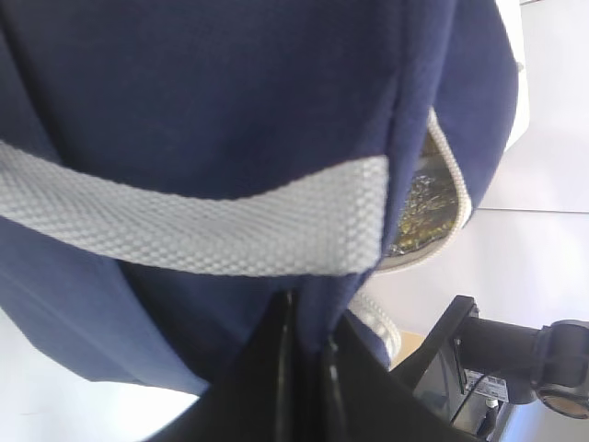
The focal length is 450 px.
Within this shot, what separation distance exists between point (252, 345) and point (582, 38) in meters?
0.76

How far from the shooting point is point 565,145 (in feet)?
2.37

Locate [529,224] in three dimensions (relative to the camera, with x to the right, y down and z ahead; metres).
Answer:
(0.411, 0.033, 0.799)

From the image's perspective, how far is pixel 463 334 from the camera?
601mm

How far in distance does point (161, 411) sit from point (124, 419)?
0.99 inches

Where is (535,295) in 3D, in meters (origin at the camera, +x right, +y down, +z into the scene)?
(0.438, 0.163, 0.832)

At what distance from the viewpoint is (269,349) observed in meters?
0.09

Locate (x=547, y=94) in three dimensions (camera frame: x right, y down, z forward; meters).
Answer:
(0.397, -0.175, 0.719)

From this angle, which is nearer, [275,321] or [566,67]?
[275,321]

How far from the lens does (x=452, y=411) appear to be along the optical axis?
24.39 inches

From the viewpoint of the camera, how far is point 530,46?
2.347 ft

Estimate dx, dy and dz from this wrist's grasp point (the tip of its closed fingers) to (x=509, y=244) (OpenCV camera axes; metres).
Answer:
(0.392, 0.040, 0.716)

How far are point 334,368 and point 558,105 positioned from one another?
773mm

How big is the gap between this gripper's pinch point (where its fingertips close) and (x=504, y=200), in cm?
78.8

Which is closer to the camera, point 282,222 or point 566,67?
point 282,222

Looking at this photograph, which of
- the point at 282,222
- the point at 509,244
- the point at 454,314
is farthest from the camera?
the point at 509,244

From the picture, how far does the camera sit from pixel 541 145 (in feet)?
2.45

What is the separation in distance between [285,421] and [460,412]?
635 mm

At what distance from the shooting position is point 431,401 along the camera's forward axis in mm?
591

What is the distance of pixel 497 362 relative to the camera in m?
0.56

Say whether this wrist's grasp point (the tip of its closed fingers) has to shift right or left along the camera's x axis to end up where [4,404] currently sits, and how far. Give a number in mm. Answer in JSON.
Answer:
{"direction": "left", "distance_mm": 146}

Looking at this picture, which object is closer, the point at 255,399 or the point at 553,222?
the point at 255,399

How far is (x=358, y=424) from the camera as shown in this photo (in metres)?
0.06

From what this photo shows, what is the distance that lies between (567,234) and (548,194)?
0.07 meters

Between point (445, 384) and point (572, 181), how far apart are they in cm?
38.6

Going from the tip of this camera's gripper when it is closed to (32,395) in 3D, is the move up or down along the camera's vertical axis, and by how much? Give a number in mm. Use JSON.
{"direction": "down", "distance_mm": 66}

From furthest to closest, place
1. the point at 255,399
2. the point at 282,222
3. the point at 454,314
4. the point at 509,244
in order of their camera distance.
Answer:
the point at 509,244
the point at 454,314
the point at 282,222
the point at 255,399
